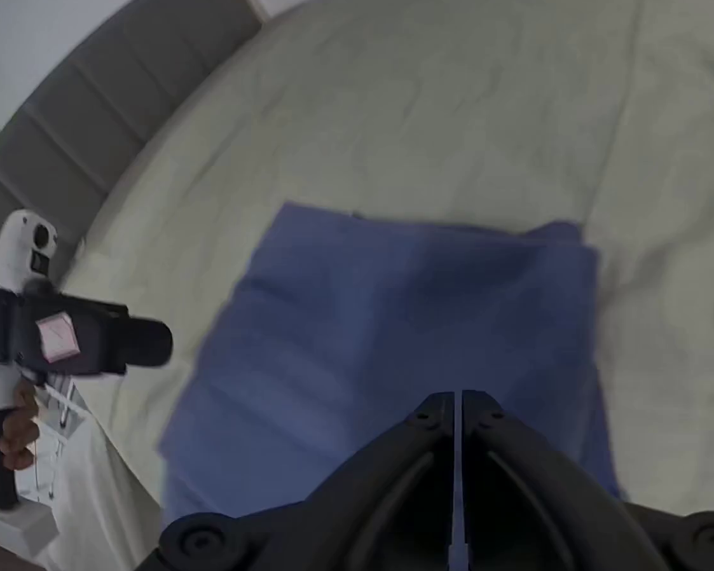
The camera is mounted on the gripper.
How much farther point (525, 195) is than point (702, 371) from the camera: 93 mm.
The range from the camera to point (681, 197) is 145 mm.
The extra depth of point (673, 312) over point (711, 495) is 43 mm.
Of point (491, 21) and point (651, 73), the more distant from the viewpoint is point (491, 21).
